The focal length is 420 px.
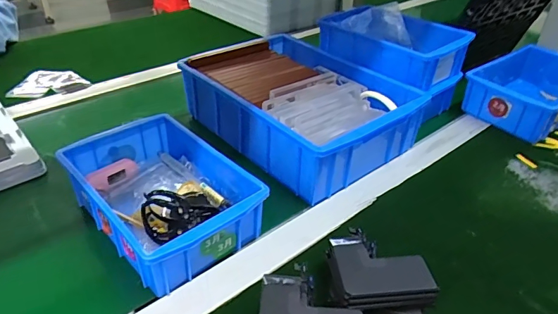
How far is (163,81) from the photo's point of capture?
0.703 metres

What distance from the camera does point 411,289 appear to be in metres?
0.343

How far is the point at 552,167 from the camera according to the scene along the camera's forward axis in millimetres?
551

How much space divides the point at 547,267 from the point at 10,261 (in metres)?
0.521

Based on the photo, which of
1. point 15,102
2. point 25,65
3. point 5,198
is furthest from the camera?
point 25,65

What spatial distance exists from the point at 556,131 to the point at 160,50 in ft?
2.415

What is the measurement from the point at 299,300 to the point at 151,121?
0.954 ft

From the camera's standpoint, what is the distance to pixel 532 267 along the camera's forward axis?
40.6cm

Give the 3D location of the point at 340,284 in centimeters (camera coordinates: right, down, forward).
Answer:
(5.1, 10.6, 34.9)

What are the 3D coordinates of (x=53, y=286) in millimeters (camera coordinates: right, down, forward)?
(-226, 130, 424)

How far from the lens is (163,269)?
354 mm

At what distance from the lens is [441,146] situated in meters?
0.578

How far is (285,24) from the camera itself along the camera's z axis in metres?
0.954

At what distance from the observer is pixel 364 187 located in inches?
19.61

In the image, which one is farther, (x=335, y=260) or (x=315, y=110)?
(x=315, y=110)

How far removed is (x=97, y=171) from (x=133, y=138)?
2.16 inches

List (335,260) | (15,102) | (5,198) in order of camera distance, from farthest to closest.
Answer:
(15,102)
(5,198)
(335,260)

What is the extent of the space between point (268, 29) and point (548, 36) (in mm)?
519

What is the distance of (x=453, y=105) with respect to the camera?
664 mm

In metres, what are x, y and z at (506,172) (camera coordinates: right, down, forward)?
(0.293, 0.019, 0.543)

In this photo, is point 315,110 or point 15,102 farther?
point 15,102

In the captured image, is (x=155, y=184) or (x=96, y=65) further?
(x=96, y=65)

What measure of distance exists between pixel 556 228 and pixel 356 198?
0.687 ft
